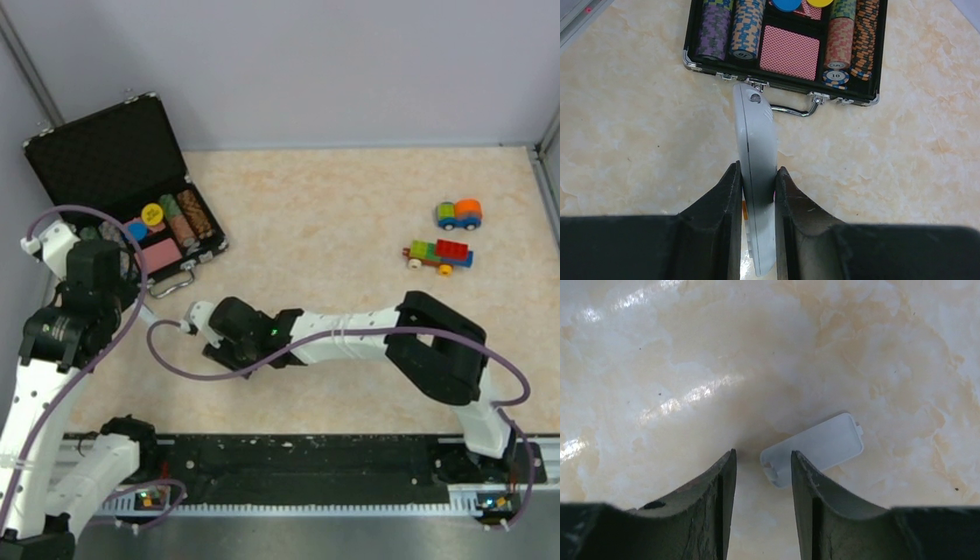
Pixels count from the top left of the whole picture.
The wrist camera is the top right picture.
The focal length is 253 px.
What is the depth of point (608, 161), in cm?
32.6
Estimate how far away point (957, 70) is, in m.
0.489
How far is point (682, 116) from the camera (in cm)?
35.2
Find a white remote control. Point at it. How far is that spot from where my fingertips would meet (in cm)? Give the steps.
Where the fingertips would meet: at (758, 172), depth ≈ 14.9 cm
White remote control: at (756, 125), depth ≈ 11.7 cm
Forward = object depth - fingertip depth = 11.7 - 14.9 = -3.2 cm
Right of the fingertips ≈ -0.1 cm
Down from the fingertips ≈ -2.6 cm
Total distance = √(forward² + right² + down²) = √((-3.2)² + (-0.1)² + (-2.6)²) = 4.1 cm
